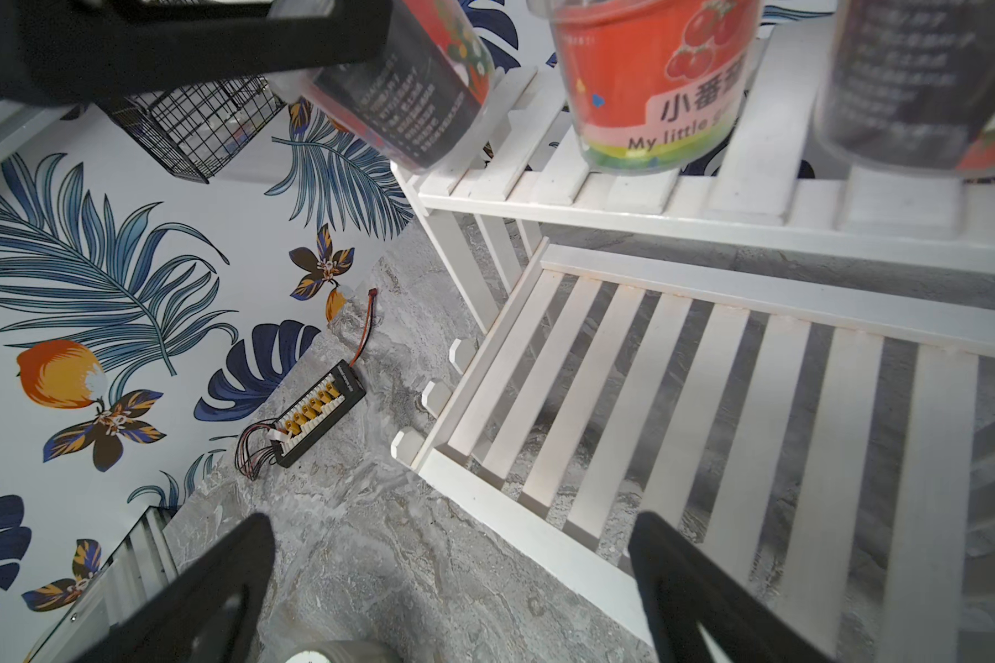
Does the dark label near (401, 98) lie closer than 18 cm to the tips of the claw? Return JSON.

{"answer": true}

